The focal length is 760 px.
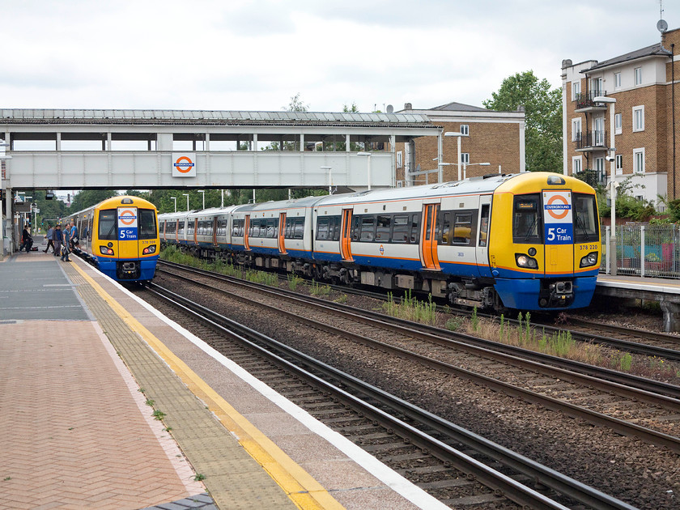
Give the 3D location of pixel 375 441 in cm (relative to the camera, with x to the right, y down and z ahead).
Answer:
(36, 189, 769)

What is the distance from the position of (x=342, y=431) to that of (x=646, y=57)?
1691 inches

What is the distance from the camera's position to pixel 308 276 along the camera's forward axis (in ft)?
97.8

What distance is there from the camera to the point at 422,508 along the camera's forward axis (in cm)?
500

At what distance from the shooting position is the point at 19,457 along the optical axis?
5.85 meters

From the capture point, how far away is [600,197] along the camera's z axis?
34906 millimetres

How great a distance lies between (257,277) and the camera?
2961cm

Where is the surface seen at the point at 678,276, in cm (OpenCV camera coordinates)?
(864, 55, 1938)

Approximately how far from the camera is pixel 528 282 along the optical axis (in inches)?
604

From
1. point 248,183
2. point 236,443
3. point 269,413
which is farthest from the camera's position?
point 248,183

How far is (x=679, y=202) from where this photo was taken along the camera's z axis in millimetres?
27266

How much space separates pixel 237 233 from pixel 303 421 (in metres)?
31.0

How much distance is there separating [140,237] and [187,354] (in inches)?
659

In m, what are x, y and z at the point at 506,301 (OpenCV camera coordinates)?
(3.50, 0.98, 15.98)

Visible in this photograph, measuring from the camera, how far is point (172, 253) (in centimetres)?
4753

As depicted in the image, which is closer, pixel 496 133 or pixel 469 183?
pixel 469 183

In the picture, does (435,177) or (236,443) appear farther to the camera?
(435,177)

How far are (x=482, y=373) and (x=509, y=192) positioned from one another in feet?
18.5

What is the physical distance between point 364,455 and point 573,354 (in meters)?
6.73

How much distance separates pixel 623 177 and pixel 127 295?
122 feet

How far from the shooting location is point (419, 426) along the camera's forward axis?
8164mm

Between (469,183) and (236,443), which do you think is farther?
(469,183)

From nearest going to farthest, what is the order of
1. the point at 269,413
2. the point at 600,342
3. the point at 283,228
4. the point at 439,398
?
the point at 269,413 → the point at 439,398 → the point at 600,342 → the point at 283,228
